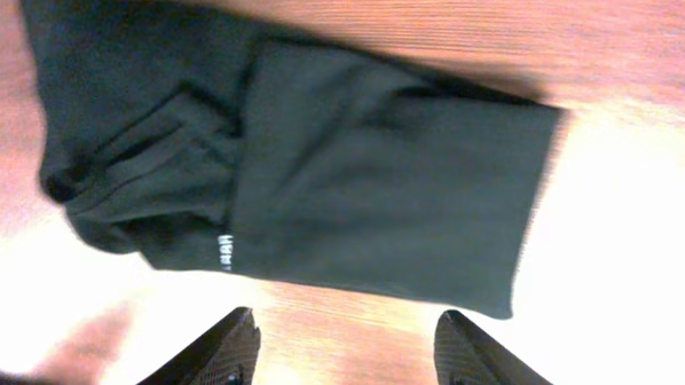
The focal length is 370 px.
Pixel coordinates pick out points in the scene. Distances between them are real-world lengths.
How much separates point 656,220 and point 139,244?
37.0cm

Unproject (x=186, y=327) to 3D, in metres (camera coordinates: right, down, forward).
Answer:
(-0.145, 0.125, 0.344)

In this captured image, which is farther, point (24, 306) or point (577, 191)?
point (24, 306)

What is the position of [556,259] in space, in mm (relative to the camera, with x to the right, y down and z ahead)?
(149, 47, 257)

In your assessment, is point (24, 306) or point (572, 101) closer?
point (572, 101)

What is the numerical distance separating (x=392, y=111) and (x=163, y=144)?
16.2 centimetres

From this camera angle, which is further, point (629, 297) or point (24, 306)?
point (24, 306)

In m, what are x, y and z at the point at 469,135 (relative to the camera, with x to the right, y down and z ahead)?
(0.078, -0.035, 0.229)

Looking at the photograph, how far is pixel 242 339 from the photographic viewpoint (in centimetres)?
8.6

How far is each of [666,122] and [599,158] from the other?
0.135 feet

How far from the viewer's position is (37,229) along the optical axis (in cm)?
36.1

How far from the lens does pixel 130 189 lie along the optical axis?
10.61 inches

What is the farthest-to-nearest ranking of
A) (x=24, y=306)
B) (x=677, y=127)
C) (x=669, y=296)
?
(x=24, y=306) → (x=669, y=296) → (x=677, y=127)

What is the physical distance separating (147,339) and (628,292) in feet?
1.330

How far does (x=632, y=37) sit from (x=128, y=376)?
19.85 inches

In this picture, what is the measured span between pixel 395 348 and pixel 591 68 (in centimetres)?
24.3

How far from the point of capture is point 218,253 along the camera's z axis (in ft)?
0.964

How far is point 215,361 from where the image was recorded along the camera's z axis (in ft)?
0.226

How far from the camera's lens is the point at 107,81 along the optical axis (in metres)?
0.266

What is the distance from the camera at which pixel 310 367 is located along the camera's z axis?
321 millimetres

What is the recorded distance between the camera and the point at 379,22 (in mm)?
252

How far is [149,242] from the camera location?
11.51 inches

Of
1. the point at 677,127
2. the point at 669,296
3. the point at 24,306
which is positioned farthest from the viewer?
the point at 24,306
